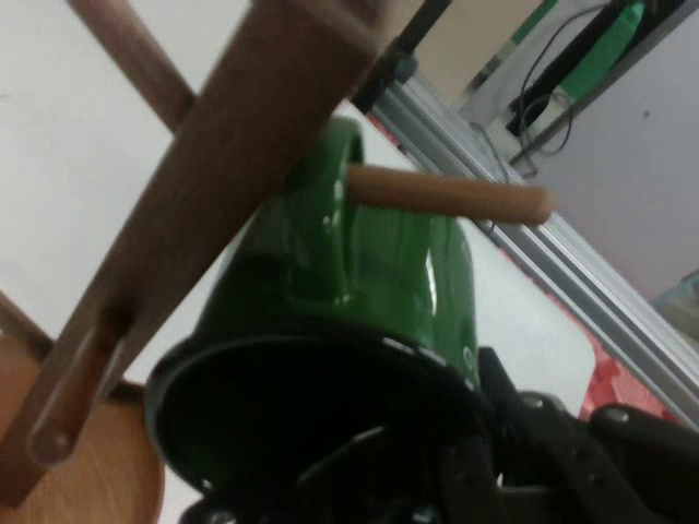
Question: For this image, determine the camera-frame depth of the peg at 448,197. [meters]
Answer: 0.136 m

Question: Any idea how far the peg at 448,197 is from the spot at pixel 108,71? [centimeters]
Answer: 46.0 cm

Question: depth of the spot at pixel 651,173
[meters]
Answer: 0.971 m

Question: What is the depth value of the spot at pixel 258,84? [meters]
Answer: 0.121 m

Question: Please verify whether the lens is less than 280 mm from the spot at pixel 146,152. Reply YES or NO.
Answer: NO

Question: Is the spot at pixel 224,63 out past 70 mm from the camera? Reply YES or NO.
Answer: YES

